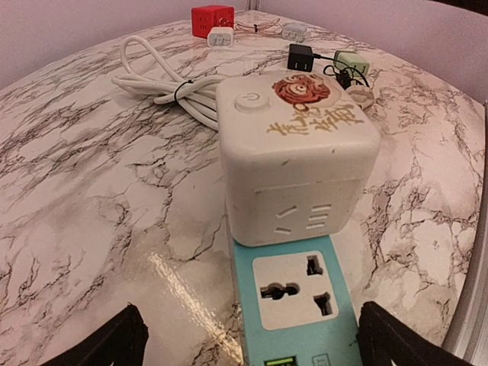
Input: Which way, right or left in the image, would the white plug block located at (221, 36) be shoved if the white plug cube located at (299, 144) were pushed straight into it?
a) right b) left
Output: b) left
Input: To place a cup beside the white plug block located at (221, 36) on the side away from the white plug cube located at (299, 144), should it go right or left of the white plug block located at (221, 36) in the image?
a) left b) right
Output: a) left
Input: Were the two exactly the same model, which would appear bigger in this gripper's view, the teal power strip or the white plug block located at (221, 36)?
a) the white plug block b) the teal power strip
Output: b) the teal power strip
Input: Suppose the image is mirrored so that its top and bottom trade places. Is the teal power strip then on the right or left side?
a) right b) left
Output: a) right
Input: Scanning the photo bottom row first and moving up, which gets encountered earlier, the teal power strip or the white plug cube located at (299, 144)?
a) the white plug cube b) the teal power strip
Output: b) the teal power strip
